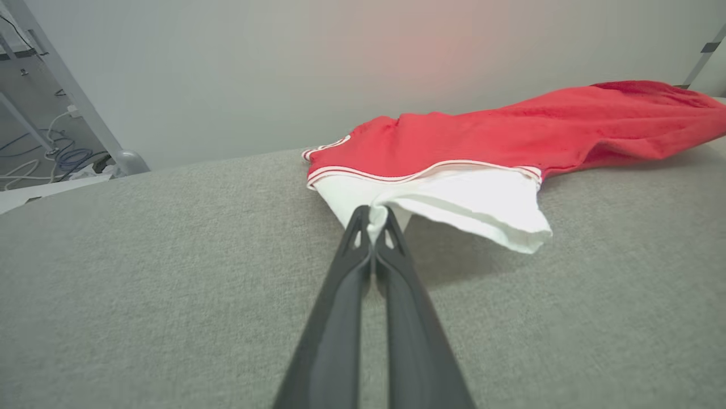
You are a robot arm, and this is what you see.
### Range to the pale wall at pixel column 284, row 69 in cm?
45.3cm

### Can you measure the pale wall at pixel column 284, row 69 to the spot at column 125, row 311 in cm?
40.3cm

### Which one is farther, camera-wise: the garment at pixel column 511, row 137 or the spot at column 370, row 56?
the spot at column 370, row 56

### What depth does the camera see the spot at column 142, row 138 at in cm?
50.0cm

### The spot at column 461, row 349 further away than the spot at column 300, row 292? True or false?
false

